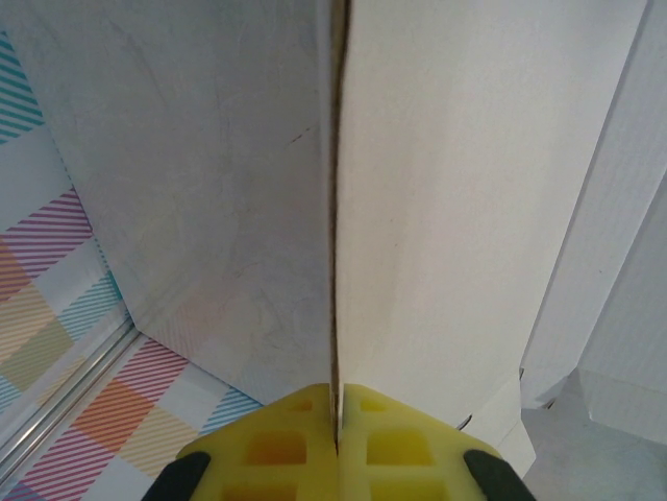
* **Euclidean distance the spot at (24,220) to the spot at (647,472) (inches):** 24
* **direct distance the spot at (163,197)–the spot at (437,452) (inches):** 14
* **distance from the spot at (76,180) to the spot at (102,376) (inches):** 16
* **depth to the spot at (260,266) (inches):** 15
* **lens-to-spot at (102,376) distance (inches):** 27
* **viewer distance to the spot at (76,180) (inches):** 17
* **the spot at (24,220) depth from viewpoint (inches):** 17
